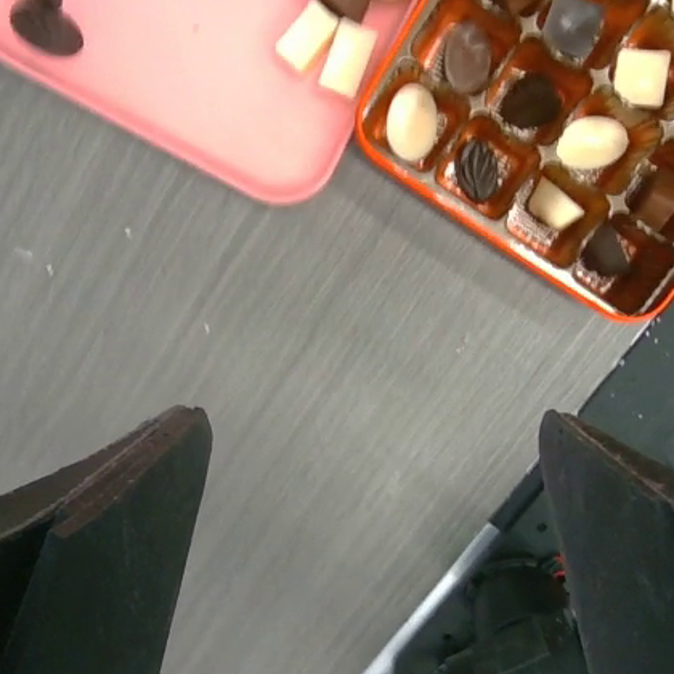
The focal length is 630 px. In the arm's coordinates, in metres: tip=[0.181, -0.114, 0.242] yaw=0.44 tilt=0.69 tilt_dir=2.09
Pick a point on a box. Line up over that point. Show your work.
Box: pixel (626, 312)
Going straight down, the gripper lands at: (399, 300)
Gap right in the picture ≈ 0.119 m
Gap up in the picture ≈ 0.001 m
Picture right, in the arm's axes = (cos(yaw), sin(yaw)) = (cos(0.44), sin(0.44)) = (0.905, 0.426)
Picture up, in the arm's axes = (-sin(yaw), cos(yaw)) = (-0.426, 0.905)
Move = gap right × picture right + gap up × picture up = 0.119 × (0.905, 0.426) + 0.001 × (-0.426, 0.905) = (0.107, 0.052) m
Target = tip + move = (0.181, -0.114) + (0.107, 0.052) = (0.288, -0.062) m
Length of the move = √(0.107² + 0.052²) = 0.119 m
Lined up already (within 0.02 m)? 0.119 ≥ 0.02, so no
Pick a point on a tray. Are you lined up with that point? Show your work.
Tray: pixel (178, 84)
Going straight down, the gripper lands at: (399, 300)
Gap right in the picture ≈ -0.125 m
Gap up in the picture ≈ 0.122 m
Picture right, in the arm's axes = (cos(yaw), sin(yaw)) = (cos(0.44), sin(0.44)) = (0.905, 0.426)
Picture up, in the arm's axes = (-sin(yaw), cos(yaw)) = (-0.426, 0.905)
Move = gap right × picture right + gap up × picture up = -0.125 × (0.905, 0.426) + 0.122 × (-0.426, 0.905) = (-0.165, 0.057) m
Target = tip + move = (0.181, -0.114) + (-0.165, 0.057) = (0.016, -0.057) m
Length of the move = √((-0.165)² + 0.057²) = 0.175 m
Lined up (within 0.02 m)? 0.175 ≥ 0.02, so no
